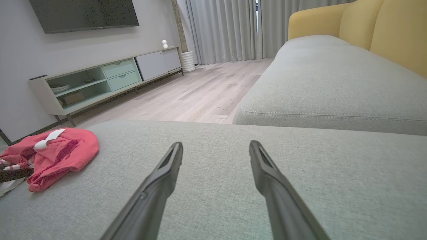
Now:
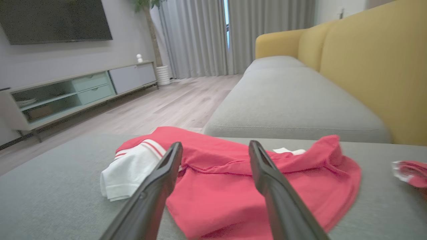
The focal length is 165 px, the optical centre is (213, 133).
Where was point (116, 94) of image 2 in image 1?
[143, 80]
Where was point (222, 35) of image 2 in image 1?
[250, 16]
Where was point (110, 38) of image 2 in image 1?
[136, 23]
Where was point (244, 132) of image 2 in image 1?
[284, 120]
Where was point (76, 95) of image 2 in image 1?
[105, 82]
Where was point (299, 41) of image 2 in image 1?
[341, 17]
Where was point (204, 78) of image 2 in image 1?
[230, 63]
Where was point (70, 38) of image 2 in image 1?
[98, 25]
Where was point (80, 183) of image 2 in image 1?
[93, 175]
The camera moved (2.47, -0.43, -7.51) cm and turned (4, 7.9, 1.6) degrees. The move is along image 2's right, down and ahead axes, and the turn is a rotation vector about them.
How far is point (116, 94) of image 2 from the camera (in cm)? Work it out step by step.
Match in image 1: (143, 80)
Lens distortion: small
Without the rotation = (143, 80) rotated by (-4, -7.9, -1.6) degrees = (115, 92)
Shift in y = 92 − 94 = -2 px, too small to triangulate
Estimated depth ≈ 214.6 cm
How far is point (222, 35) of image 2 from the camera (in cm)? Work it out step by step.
Match in image 1: (250, 16)
Lens distortion: small
Without the rotation = (250, 16) rotated by (-4, -7.9, -1.6) degrees = (223, 34)
Shift in x = 223 − 222 = 1 px, too small to triangulate
Estimated depth ≈ 316.2 cm
